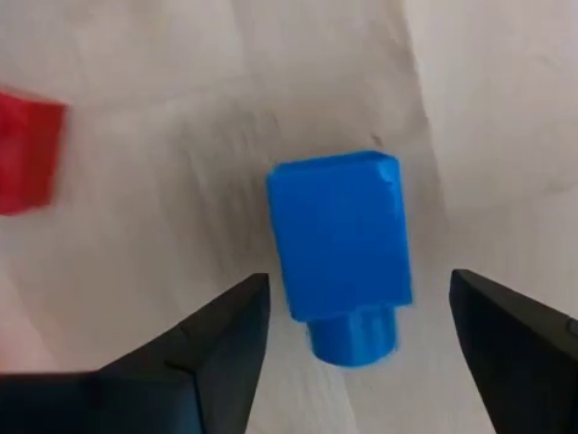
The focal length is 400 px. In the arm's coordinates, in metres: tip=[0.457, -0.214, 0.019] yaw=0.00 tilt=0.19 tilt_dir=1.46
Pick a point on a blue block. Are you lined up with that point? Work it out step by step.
Blue block: at (339, 254)
Going straight down, the gripper lands at: (357, 288)
Error right in the picture ≈ -0.006 m
Error up in the picture ≈ 0.013 m
Picture right, in the arm's axes = (cos(yaw), sin(yaw)) = (cos(0.00), sin(0.00)) = (1.000, 0.000)
Picture up, in the arm's axes = (-sin(yaw), cos(yaw)) = (0.000, 1.000)
Move = error right · picture right + error up · picture up = -0.006 · (1.000, 0.000) + 0.013 · (0.000, 1.000) = (-0.006, 0.013) m
Goal = tip + move = (0.457, -0.214) + (-0.006, 0.013) = (0.451, -0.201) m
Length of the move = √((-0.006)² + 0.013²) = 0.014 m
Lined up (within 0.02 m)? 0.014 < 0.02, so yes
